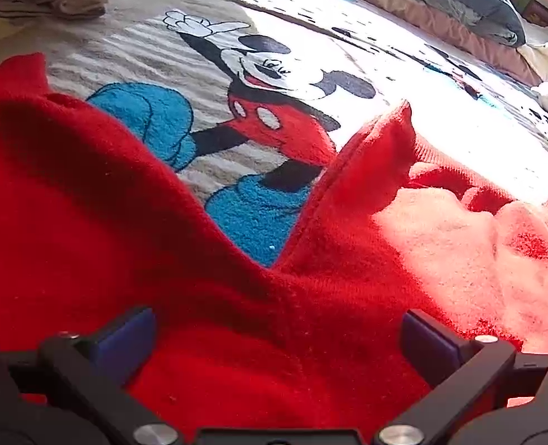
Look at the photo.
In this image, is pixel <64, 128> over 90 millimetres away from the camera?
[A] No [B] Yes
B
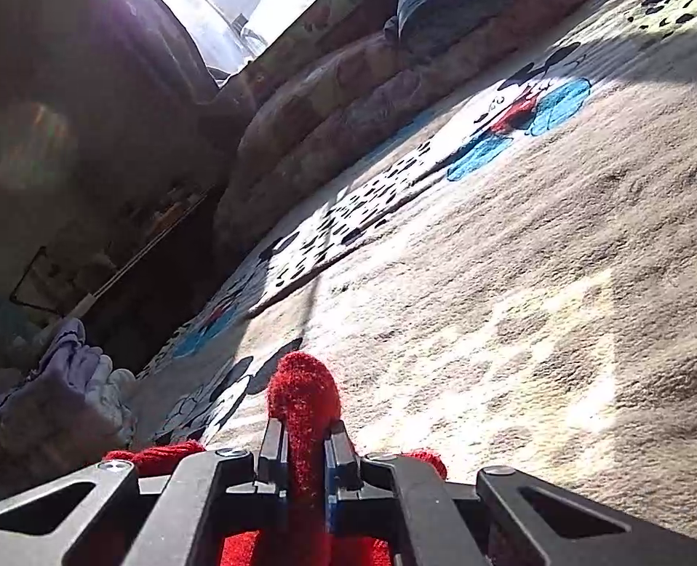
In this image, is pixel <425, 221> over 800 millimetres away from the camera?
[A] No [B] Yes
A
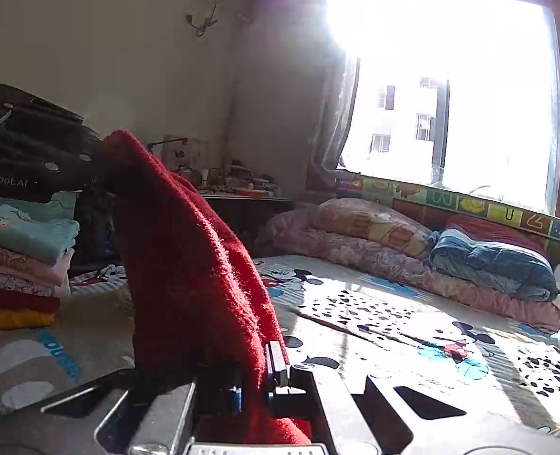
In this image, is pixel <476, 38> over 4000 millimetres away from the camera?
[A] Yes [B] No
B
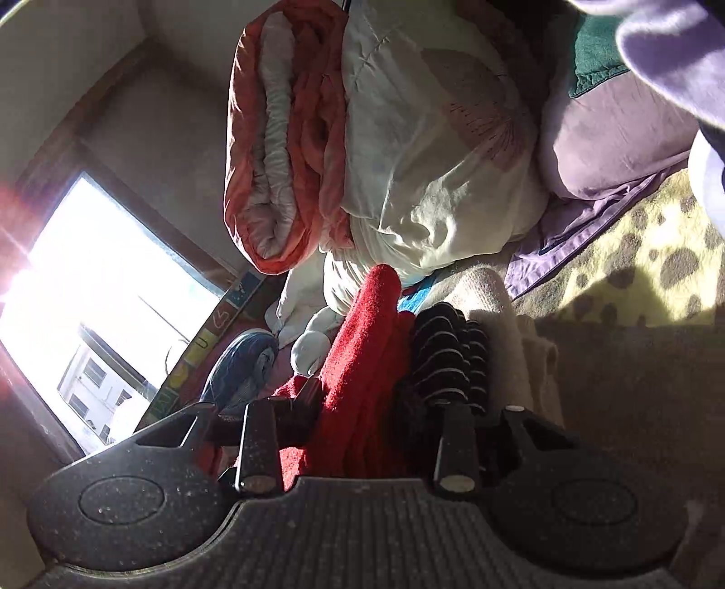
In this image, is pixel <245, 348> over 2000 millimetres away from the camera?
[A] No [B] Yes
A
